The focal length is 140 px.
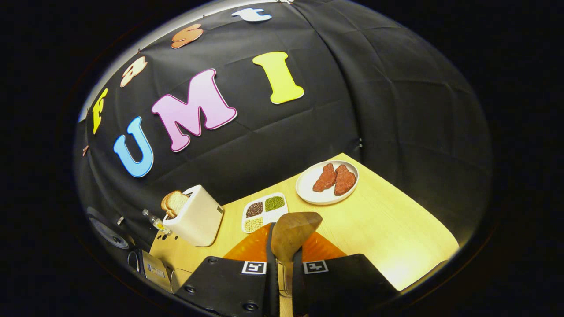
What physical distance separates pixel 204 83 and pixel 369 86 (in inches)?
31.45

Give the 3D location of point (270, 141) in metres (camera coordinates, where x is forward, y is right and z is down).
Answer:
(0.630, -0.057, -0.101)

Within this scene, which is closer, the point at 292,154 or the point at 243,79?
the point at 243,79

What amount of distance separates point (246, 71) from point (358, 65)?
57.6 cm

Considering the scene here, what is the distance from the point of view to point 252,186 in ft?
2.180

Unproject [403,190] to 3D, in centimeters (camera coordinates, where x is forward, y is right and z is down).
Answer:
(61.9, 73.8, 20.1)

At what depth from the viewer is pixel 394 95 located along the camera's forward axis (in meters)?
0.455

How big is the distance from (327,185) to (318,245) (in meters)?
0.335

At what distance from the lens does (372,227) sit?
22.6 cm

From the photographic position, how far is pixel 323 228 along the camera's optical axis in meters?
0.290

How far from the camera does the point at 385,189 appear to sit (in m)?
0.290

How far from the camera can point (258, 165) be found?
64.4cm

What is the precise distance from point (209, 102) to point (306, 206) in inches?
22.94

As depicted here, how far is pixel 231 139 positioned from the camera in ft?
1.890

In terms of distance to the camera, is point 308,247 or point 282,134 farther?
point 282,134

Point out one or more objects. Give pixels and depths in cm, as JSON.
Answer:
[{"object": "wooden spoon", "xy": [293, 235], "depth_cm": 8.0}]

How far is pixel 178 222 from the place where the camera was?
288 mm

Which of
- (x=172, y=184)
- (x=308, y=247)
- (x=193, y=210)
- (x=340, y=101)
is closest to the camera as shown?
(x=308, y=247)
